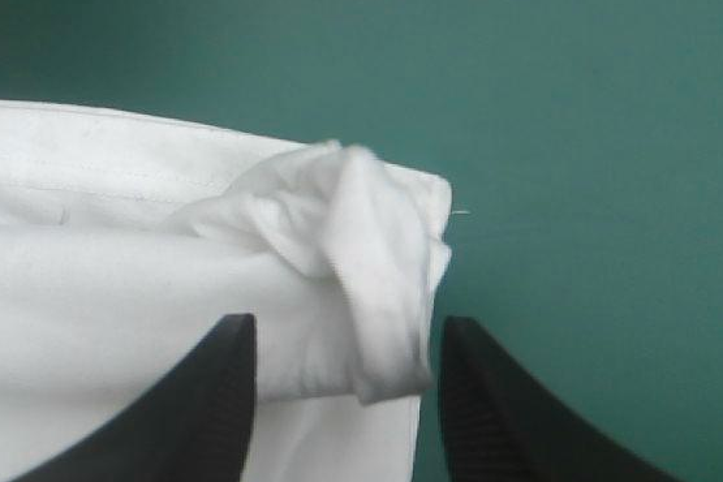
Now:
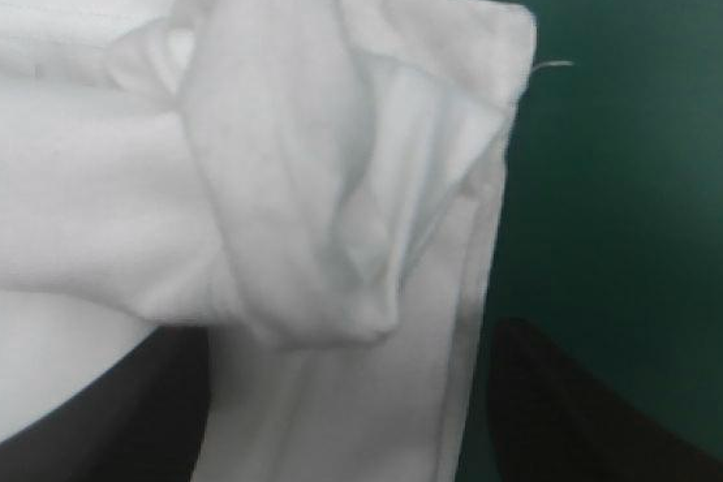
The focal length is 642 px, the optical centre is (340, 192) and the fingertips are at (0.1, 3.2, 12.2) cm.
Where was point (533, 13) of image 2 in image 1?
[448, 181]
